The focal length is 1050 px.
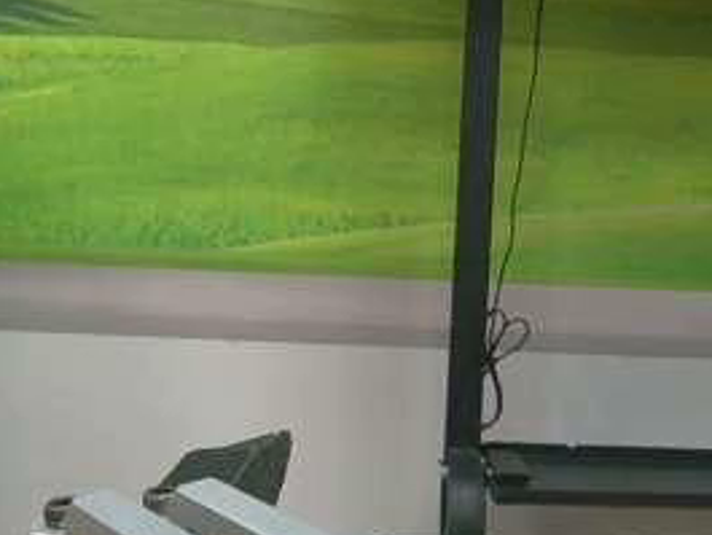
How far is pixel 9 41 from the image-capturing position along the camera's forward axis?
53.11 inches

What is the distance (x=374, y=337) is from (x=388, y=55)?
1.157 feet

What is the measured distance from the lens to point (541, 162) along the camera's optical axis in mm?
1301

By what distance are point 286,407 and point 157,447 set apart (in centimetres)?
16.4

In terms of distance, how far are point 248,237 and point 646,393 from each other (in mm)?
532

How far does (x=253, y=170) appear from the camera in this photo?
1.328 metres

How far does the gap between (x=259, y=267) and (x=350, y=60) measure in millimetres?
281

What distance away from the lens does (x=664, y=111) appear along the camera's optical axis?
128.8 centimetres

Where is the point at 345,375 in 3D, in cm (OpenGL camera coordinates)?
(-0.9, -13.2, -132.3)

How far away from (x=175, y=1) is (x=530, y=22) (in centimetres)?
44.4

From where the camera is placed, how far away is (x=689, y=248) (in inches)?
50.73

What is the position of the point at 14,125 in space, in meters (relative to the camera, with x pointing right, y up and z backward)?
(-0.415, 0.177, -1.350)

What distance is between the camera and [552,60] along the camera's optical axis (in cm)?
129.8

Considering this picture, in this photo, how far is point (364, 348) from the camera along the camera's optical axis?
132.1 cm

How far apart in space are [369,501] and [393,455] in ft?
0.208

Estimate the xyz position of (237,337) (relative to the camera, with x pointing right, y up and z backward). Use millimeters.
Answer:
(-141, -85, -1332)

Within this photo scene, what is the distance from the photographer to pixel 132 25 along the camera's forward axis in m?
1.337

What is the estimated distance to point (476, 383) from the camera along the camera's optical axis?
1.172 meters
